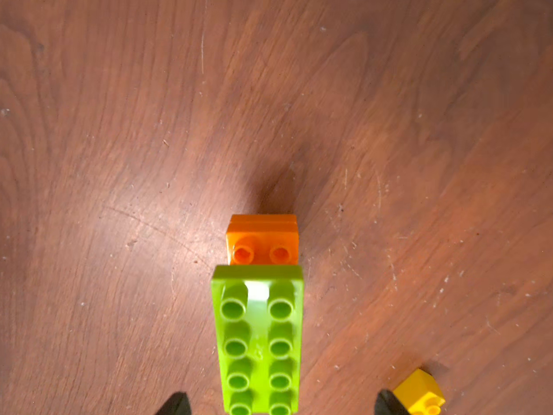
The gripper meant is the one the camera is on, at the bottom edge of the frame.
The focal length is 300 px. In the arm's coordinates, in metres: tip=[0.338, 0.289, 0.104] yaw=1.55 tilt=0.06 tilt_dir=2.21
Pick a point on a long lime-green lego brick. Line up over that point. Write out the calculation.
Long lime-green lego brick: at (258, 293)
Going straight down, the gripper lands at: (284, 369)
Gap right in the image: about -0.009 m
Gap up in the image: about 0.030 m
Image right, in the arm's axes = (cos(yaw), sin(yaw)) = (cos(1.55), sin(1.55)) = (0.021, 1.000)
Image up, in the arm's axes = (-sin(yaw), cos(yaw)) = (-1.000, 0.021)
Move = gap right * image right + gap up * image up = -0.009 * (0.021, 1.000) + 0.030 * (-1.000, 0.021) = (-0.030, -0.008) m
Target = tip + move = (0.338, 0.289) + (-0.030, -0.008) = (0.308, 0.281) m
Distance to move = sqrt((-0.030)^2 + (-0.008)^2) = 0.031 m
Lined up to begin with (within 0.02 m)? 0.031 >= 0.02, so no
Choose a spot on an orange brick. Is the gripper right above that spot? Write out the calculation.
Orange brick: at (261, 237)
Going straight down, the gripper lands at: (284, 369)
Gap right in the image: about -0.009 m
Gap up in the image: about 0.034 m
Image right, in the arm's axes = (cos(yaw), sin(yaw)) = (cos(1.55), sin(1.55)) = (0.021, 1.000)
Image up, in the arm's axes = (-sin(yaw), cos(yaw)) = (-1.000, 0.021)
Move = gap right * image right + gap up * image up = -0.009 * (0.021, 1.000) + 0.034 * (-1.000, 0.021) = (-0.034, -0.008) m
Target = tip + move = (0.338, 0.289) + (-0.034, -0.008) = (0.304, 0.281) m
Distance to move = sqrt((-0.034)^2 + (-0.008)^2) = 0.035 m
Lined up (within 0.02 m)? 0.035 >= 0.02, so no
